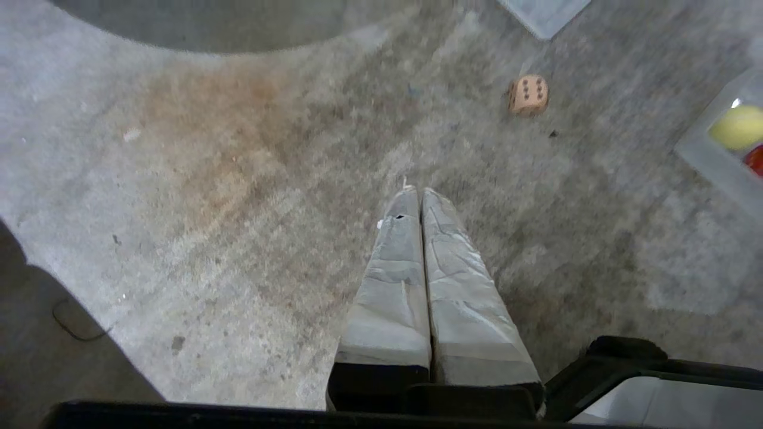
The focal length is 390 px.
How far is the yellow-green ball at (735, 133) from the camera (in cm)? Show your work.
True span ≈ 6.4 cm
Opposite edges: (735, 107), (735, 149)
Span in pixels = 149 − 107 = 42 px
Distance from the camera = focal length × true span / span in pixels = 390 × 6.4 / 42 = 59.4 cm
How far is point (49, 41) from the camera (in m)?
0.657
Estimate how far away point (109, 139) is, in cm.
63.9
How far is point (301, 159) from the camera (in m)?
0.635
